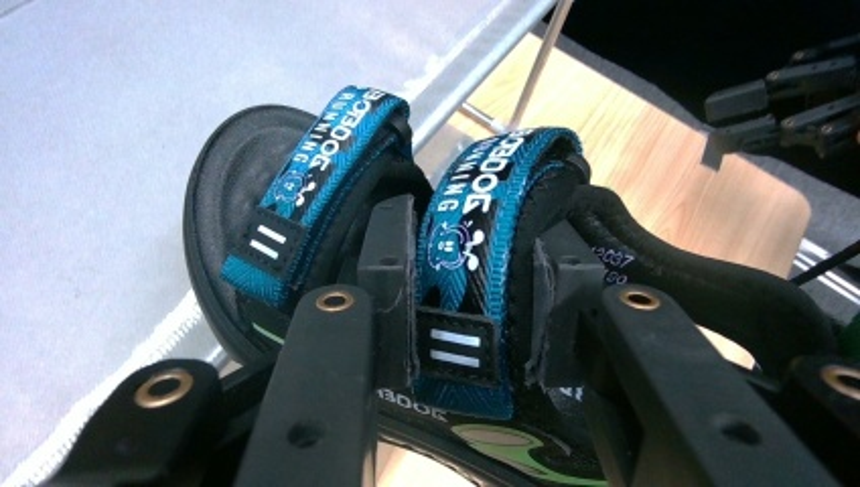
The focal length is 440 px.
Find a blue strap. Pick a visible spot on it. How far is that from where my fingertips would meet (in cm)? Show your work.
Where the fingertips would meet: pixel (449, 224), depth ≈ 10.8 cm
Blue strap: pixel (341, 147), depth ≈ 11.3 cm
Ahead = object depth − fingertip depth = 11.3 − 10.8 = 0.5 cm
Right of the fingertips ≈ -2.7 cm
Down from the fingertips ≈ -2.0 cm
Total distance = √(ahead² + right² + down²) = √(0.5² + (-2.7)² + (-2.0)²) = 3.4 cm
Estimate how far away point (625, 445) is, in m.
0.067
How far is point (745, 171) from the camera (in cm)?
48.1
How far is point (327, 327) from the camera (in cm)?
7.1
